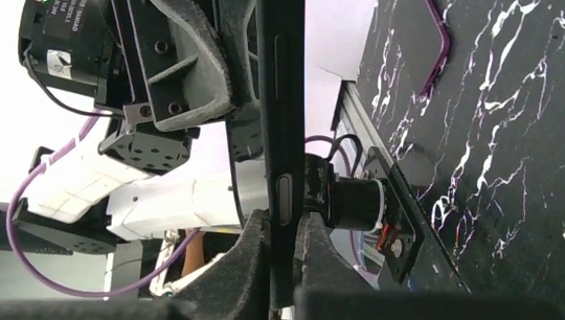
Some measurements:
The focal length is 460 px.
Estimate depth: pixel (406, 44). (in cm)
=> The camera is 53 cm from pixel (406, 44).
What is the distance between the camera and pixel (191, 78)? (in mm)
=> Somewhere near 211 mm.
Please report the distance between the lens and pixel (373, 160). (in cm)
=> Looks like 60 cm.
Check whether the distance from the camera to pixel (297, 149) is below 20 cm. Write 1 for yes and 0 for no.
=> 1
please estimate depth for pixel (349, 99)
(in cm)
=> It's roughly 76 cm from the lens.
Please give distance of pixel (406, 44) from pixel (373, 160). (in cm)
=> About 16 cm apart.
